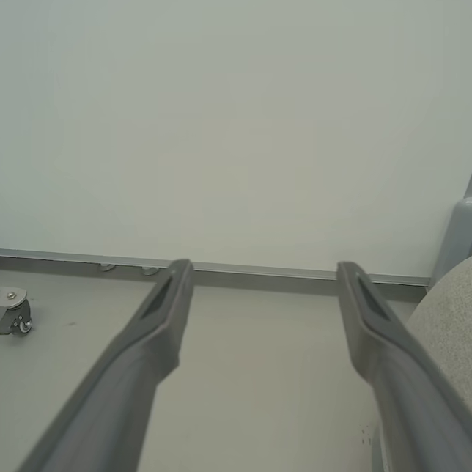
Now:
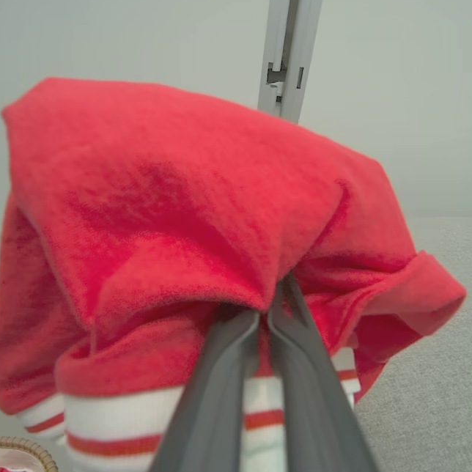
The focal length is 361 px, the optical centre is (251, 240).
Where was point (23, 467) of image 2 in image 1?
out of view
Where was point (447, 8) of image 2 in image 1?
out of view
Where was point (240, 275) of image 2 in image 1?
out of view
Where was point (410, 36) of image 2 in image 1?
out of view
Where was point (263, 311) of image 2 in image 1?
moved
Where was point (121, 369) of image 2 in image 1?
moved
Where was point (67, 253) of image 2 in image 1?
moved
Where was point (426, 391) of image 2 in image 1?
out of view
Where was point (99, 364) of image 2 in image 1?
moved
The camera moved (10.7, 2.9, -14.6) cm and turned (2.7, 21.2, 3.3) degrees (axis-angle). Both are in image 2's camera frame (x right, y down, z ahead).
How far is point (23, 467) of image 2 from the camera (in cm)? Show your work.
In image 1: out of view, so can't triangulate
Depth by eye ≈ 38.9 cm
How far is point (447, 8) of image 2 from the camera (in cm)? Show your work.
In image 1: out of view, so can't triangulate
Depth by eye ≈ 60.1 cm
